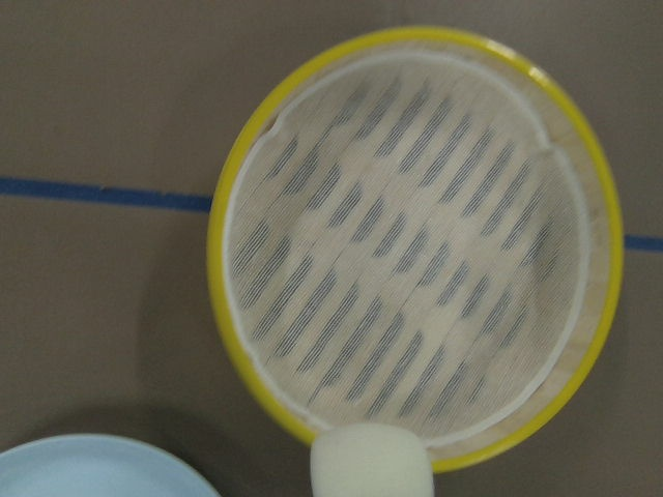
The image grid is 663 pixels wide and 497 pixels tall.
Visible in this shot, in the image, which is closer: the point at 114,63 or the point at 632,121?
the point at 114,63

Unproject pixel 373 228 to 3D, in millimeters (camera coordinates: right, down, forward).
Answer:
(24, -13, 279)

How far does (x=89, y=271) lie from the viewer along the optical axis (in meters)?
0.276

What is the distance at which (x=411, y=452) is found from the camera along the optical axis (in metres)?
0.129

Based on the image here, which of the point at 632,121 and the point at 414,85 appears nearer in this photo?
the point at 414,85

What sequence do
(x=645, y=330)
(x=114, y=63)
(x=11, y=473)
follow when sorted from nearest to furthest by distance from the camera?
(x=11, y=473), (x=114, y=63), (x=645, y=330)

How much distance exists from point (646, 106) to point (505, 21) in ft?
0.394

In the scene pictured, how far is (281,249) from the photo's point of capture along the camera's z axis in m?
0.267

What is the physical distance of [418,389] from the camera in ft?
0.915

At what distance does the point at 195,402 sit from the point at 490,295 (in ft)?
0.609

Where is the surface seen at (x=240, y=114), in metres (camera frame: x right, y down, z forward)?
(-0.056, -0.083, 0.295)

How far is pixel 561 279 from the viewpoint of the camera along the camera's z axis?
28.9 centimetres

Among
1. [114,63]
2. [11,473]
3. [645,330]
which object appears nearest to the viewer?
[11,473]

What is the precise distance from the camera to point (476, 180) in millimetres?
291

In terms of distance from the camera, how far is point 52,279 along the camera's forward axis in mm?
273

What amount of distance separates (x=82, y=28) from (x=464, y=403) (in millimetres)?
315

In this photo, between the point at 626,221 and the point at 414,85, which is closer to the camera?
the point at 414,85

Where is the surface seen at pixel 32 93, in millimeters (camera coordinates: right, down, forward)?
(-172, -91, 276)

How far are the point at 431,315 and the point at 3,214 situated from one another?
0.824 feet

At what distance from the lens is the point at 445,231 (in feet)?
0.941

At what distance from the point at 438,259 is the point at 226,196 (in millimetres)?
131

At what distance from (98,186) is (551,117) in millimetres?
263

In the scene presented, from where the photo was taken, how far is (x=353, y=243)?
0.276 m
